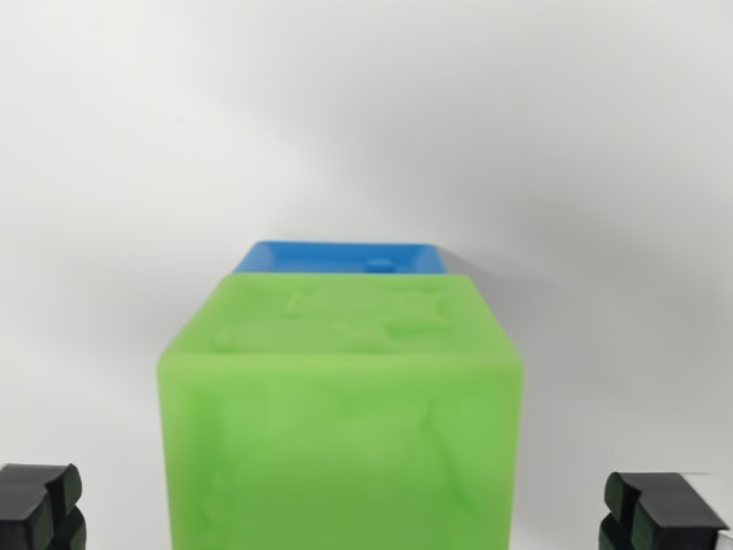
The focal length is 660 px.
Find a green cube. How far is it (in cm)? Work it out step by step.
Pixel: (341, 407)
Opposite edges: (165, 448), (514, 448)
Size in pixels = 514 - 165 = 349 px
Physical size: about 5.4 cm
Distance = focal length * physical size / size in pixels = 660 * 5.4 / 349 = 10.2 cm
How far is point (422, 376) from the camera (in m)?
0.099
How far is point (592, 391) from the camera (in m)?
0.209
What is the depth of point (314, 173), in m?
0.189
